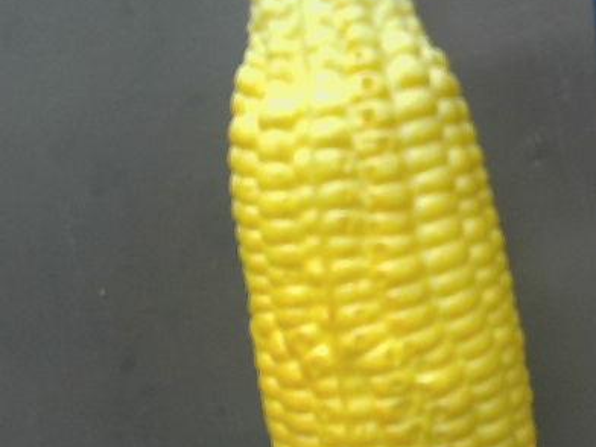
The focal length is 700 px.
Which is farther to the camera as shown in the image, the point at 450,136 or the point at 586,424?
the point at 586,424

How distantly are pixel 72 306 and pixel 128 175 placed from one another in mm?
34

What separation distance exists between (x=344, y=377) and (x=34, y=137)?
0.287ft

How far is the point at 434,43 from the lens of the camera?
0.14 meters

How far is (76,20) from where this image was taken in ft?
0.48

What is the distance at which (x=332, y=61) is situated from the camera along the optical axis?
100mm

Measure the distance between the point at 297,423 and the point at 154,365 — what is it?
0.203ft

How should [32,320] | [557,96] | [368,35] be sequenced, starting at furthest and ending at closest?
1. [32,320]
2. [557,96]
3. [368,35]

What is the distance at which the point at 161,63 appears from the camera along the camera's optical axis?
0.478ft

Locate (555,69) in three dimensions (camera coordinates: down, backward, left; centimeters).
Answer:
(-3.1, -14.0, -5.2)

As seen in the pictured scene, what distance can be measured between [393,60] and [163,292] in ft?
0.27

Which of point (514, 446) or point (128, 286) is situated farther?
point (128, 286)

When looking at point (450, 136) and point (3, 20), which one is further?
point (3, 20)

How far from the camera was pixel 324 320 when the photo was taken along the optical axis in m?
0.10

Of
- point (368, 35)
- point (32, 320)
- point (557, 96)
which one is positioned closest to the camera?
point (368, 35)

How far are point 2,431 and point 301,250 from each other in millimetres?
109

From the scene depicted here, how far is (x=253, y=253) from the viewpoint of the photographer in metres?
0.11

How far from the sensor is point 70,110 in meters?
0.15

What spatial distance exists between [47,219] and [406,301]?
0.09 metres

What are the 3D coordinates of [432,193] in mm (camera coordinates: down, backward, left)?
(-4, -101, -19)

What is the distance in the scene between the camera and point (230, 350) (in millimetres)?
162

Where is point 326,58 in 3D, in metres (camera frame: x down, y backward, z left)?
(-0.023, -0.100, -0.004)

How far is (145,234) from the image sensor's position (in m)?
0.16
